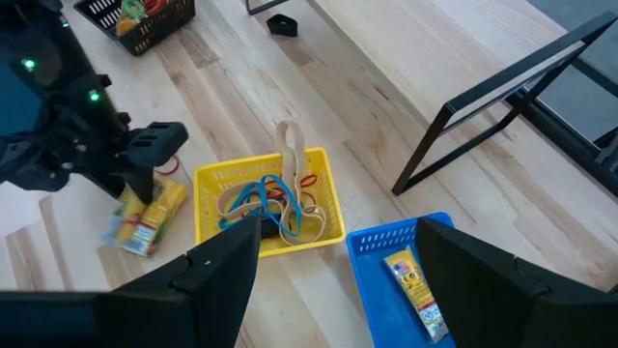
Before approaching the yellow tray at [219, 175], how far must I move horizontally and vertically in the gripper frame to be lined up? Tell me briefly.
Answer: Move the gripper 0.117 m left and 0.075 m down.
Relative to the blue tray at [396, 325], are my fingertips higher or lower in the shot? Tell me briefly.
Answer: In the shot, the fingertips appear higher than the blue tray at [396, 325].
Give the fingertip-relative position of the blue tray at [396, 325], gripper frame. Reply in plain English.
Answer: 0.082 m right, 0.211 m down and 0.160 m forward, relative to the hand.
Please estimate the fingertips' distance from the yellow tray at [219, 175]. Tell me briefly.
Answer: Something like 0.286 m.
